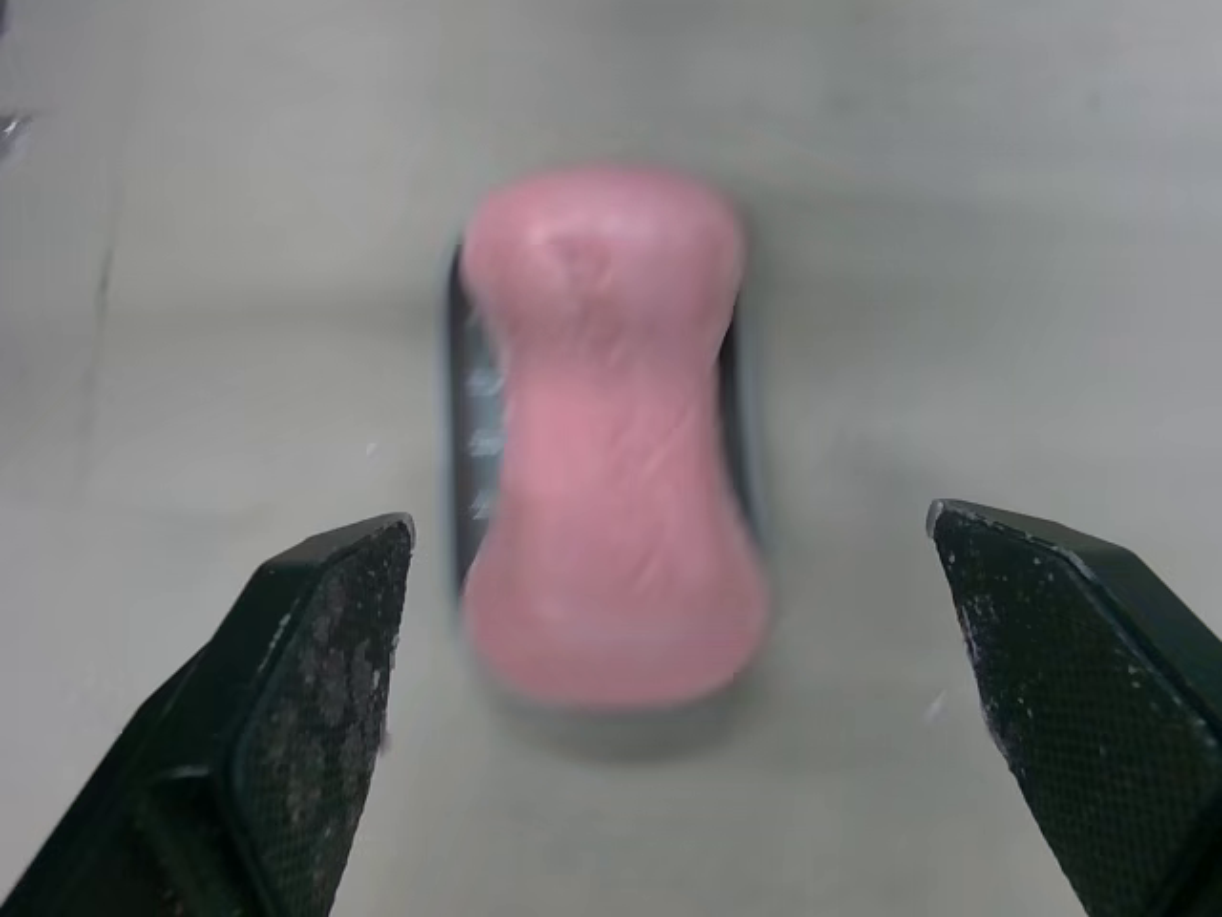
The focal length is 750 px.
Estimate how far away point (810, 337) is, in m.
0.151
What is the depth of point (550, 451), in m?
0.121
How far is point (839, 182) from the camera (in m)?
0.157
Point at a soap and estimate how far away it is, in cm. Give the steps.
Pixel: (608, 430)
Edge pixels: (584, 168), (624, 709)
Apparent size = √((624 - 584)² + (709 - 168)²) = 542 px
True size ≈ 9.1 cm
Depth = focal length × true size / apparent size = 750 × 9.1 / 542 = 12.6 cm
